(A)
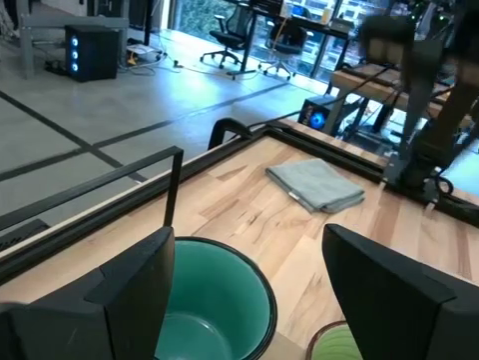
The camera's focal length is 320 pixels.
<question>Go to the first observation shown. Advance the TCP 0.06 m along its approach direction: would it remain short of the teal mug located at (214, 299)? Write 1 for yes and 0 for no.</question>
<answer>1</answer>
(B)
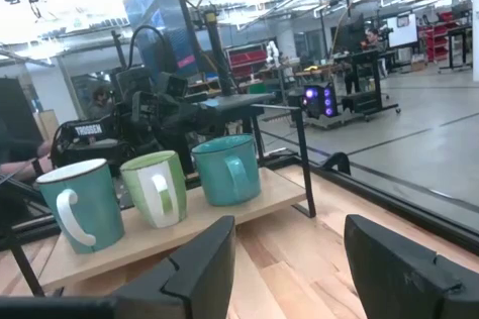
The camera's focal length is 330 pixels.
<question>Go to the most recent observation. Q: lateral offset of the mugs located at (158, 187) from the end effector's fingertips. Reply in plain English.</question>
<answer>The lateral offset of the mugs located at (158, 187) from the gripper fingertips is 0.152 m to the left.</answer>
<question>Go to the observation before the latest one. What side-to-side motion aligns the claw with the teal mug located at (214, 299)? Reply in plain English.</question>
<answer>The lateral shift required before the jaws line up with the teal mug located at (214, 299) is 0.013 m to the left.</answer>
